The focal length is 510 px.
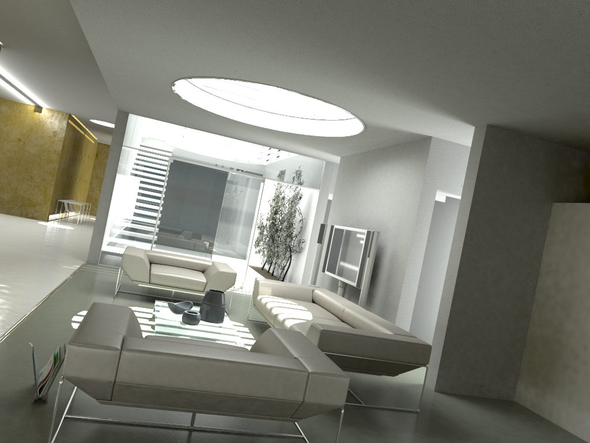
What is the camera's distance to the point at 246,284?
1016cm

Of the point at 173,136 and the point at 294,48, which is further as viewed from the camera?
the point at 173,136

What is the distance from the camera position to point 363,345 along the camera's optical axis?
13.5 ft

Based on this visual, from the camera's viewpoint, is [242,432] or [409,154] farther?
[409,154]

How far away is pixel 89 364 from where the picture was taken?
2.45m

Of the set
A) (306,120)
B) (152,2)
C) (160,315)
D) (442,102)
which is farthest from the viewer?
(306,120)

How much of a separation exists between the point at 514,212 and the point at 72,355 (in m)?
4.38

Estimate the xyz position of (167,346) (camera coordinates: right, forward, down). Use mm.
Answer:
(-663, 2667, 651)

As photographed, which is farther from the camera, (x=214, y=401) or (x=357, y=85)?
(x=357, y=85)

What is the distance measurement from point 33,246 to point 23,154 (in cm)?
676

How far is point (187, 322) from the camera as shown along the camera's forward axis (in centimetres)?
486

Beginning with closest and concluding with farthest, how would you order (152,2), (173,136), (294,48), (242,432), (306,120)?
(242,432)
(152,2)
(294,48)
(306,120)
(173,136)

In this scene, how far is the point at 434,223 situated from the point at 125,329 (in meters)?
4.42

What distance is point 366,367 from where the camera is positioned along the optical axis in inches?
168

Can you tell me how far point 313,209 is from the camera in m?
10.1

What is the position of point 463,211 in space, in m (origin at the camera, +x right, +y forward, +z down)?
(1.71, 5.17, -0.10)

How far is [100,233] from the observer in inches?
351

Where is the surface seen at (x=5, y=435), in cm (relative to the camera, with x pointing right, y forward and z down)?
(-147, 259, 108)

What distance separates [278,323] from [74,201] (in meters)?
15.4

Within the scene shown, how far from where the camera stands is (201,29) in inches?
159

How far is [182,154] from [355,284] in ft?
13.9

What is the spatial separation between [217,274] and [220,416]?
11.3ft

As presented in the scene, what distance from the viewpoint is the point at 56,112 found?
15.2 meters
